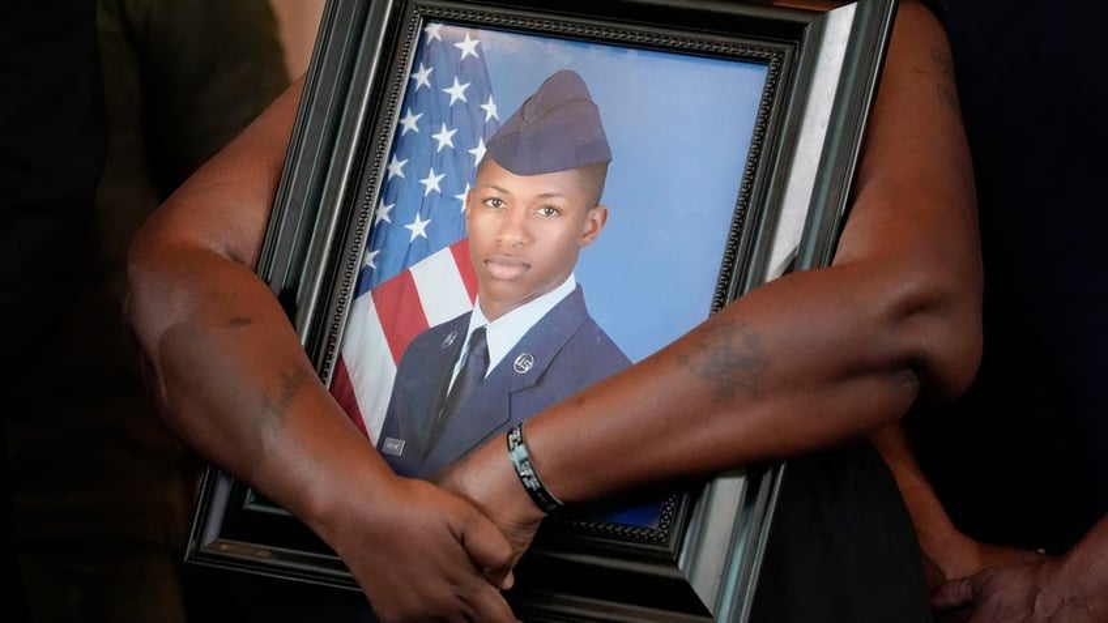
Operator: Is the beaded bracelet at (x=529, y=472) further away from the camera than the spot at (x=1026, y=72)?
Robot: nope
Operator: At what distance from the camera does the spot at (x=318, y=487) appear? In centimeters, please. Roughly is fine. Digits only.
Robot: 178
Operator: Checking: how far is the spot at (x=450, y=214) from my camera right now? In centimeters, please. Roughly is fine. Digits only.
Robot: 191
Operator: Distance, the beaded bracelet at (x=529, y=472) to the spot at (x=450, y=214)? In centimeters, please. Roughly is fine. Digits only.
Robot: 24
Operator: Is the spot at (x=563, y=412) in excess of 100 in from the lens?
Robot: nope
